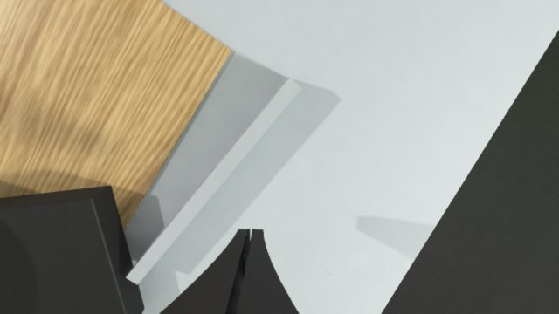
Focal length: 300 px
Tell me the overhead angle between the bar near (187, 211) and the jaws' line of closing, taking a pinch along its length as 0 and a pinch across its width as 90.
52 deg
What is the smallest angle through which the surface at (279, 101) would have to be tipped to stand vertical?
90 deg
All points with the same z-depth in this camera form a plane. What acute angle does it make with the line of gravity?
75 deg
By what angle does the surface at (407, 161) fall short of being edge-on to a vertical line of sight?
90 deg
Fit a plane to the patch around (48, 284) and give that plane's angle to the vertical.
90 deg
